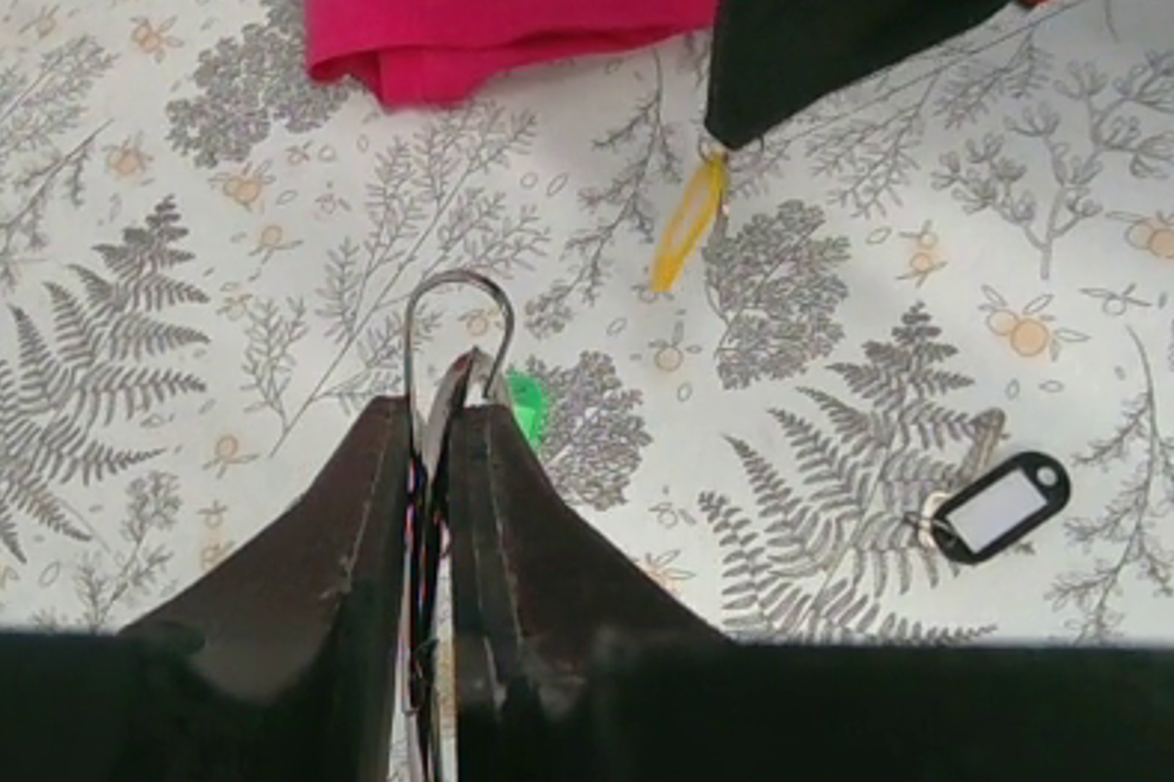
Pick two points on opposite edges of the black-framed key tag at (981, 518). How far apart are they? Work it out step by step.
True size: about 4.9 cm
Endpoints: (936, 545), (1065, 470)
Size in pixels = sqrt((1065 - 936)^2 + (545 - 470)^2) = 149 px
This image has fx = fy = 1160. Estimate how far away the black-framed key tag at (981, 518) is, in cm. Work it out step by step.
Distance = focal length * true size / size in pixels = 1160 * 4.9 / 149 = 38.1 cm
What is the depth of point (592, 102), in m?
0.460
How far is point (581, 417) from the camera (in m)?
0.416
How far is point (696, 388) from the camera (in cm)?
41.1
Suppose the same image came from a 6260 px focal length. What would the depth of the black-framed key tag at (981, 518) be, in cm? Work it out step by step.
Distance = focal length * true size / size in pixels = 6260 * 4.9 / 149 = 205.9 cm
